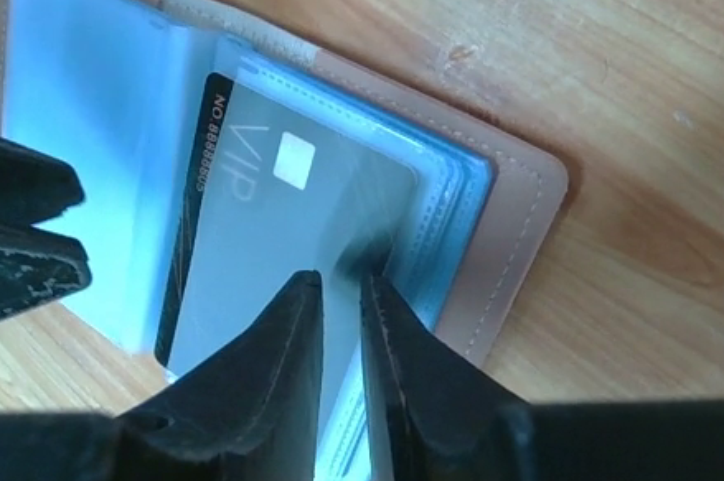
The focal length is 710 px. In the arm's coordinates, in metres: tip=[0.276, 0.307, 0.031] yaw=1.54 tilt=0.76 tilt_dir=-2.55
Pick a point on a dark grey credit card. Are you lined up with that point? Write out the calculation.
Dark grey credit card: at (296, 200)
Where the gripper would land if lowered straight down: (342, 276)
Error right in the picture ≈ -0.011 m
Error up in the picture ≈ 0.016 m
Picture right, in the arm's axes = (cos(yaw), sin(yaw)) = (cos(1.54), sin(1.54)) = (0.031, 1.000)
Picture up, in the arm's axes = (-sin(yaw), cos(yaw)) = (-1.000, 0.031)
Move = error right · picture right + error up · picture up = -0.011 · (0.031, 1.000) + 0.016 · (-1.000, 0.031) = (-0.016, -0.011) m
Goal = tip + move = (0.276, 0.307) + (-0.016, -0.011) = (0.260, 0.296) m
Distance to move = √((-0.016)² + (-0.011)²) = 0.019 m
Lined up (within 0.02 m)? 0.019 < 0.02, so yes
